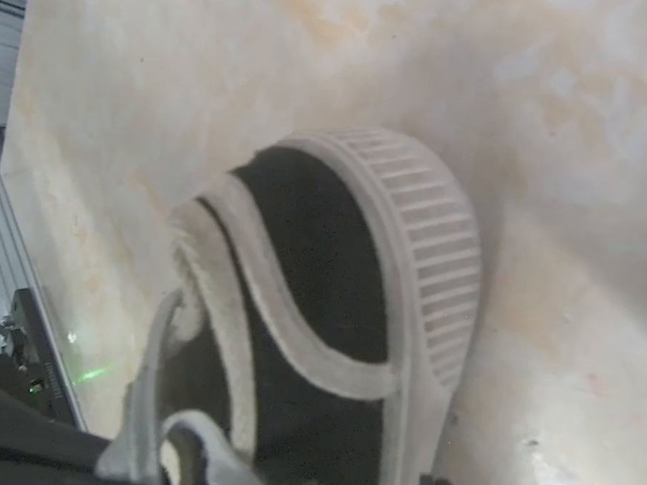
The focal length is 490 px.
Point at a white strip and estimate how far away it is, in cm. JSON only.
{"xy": [351, 378], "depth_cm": 10.9}
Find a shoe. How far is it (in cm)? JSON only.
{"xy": [313, 330], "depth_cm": 10.5}
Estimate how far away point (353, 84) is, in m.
0.178
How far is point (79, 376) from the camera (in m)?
0.370
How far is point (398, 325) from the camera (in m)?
0.115
